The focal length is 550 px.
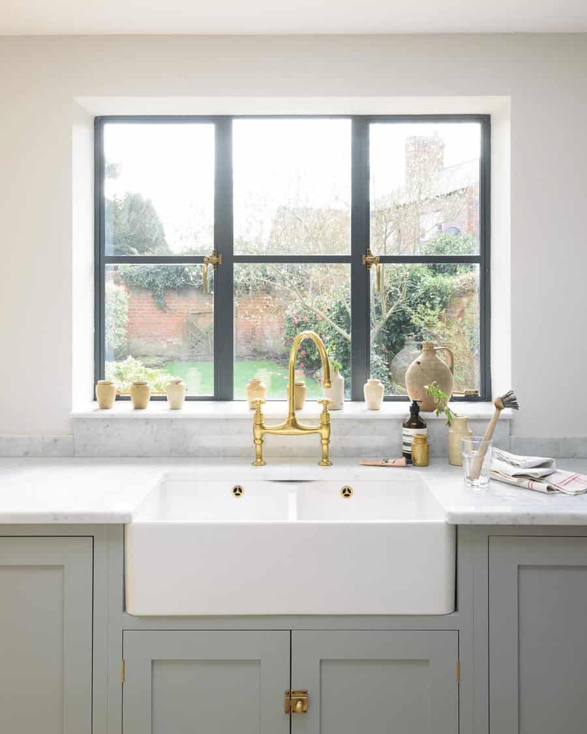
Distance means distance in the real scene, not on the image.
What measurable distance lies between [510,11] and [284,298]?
135 cm

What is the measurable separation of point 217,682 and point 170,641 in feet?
0.55

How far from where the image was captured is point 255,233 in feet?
7.86

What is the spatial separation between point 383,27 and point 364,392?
4.63 ft

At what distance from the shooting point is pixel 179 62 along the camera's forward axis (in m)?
2.16

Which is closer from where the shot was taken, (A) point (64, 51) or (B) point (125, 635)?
(B) point (125, 635)

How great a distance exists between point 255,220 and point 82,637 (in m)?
1.69

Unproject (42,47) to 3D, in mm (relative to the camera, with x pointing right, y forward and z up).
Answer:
(-979, 2148, 1245)

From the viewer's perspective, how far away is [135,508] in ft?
5.00

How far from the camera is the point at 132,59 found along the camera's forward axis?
216 centimetres

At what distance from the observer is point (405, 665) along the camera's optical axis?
4.90 ft

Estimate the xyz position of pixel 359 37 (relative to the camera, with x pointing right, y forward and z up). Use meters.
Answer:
(0.26, 2.15, 1.28)

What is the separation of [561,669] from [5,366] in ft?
7.02

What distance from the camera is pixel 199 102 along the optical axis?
7.27 ft

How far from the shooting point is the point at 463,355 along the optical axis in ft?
7.87

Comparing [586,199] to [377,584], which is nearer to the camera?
[377,584]

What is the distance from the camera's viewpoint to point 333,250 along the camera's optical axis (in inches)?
94.3

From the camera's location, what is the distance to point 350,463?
2.05 metres

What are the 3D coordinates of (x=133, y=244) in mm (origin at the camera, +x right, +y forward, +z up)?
(-700, 2412, 533)

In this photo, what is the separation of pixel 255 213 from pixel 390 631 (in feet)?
5.60

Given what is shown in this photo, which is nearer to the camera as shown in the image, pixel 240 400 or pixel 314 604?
pixel 314 604
